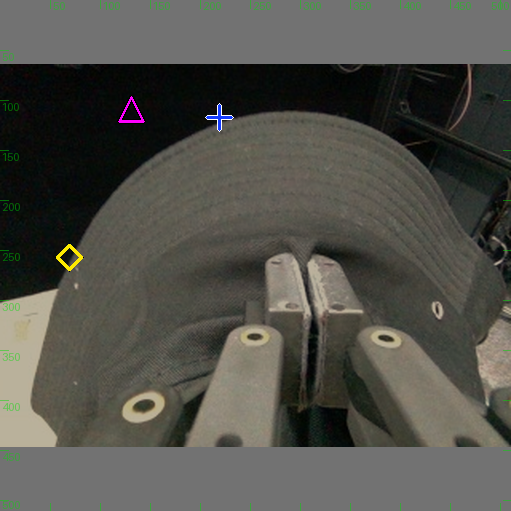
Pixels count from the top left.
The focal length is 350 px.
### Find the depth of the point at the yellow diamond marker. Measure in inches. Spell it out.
Forty-five inches

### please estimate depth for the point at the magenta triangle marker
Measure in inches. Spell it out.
Thirty-eight inches

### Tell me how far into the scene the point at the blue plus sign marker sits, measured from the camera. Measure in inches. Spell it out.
Forty-three inches

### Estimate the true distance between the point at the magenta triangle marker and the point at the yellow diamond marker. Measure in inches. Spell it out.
Twenty inches

